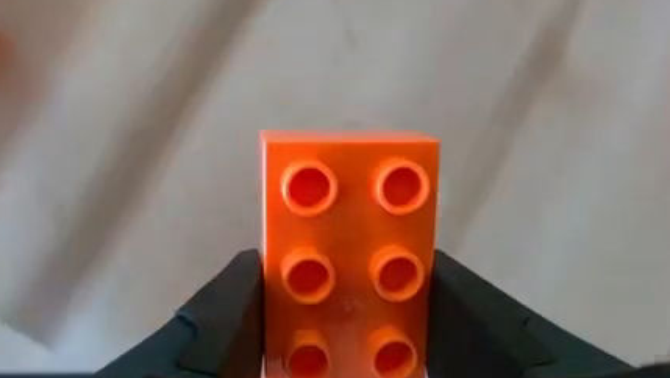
How far away does the surface at (442, 233) sit from the point where this was shot (cm)?
17.7
How far away does the orange block at (349, 294) sit from the point where this was shot (cm)?
9.3
How far away does the surface at (160, 106) sit from the point where this was shot (cm)?
16.6
How far away does the surface at (130, 117) sit from the point where this was shot (cm)?
16.4
How far away does the surface at (495, 124) sit from the point where this was shot (cm)?
18.2
How far away does the surface at (285, 61) sit from the point where this was shot (cm)?
17.3
How far into the scene is the surface at (363, 3), counting from the camera (cm)?
17.8
Is the surface at (425, 171) less than 20 cm away from where the picture was taken? (yes/no)
Yes.
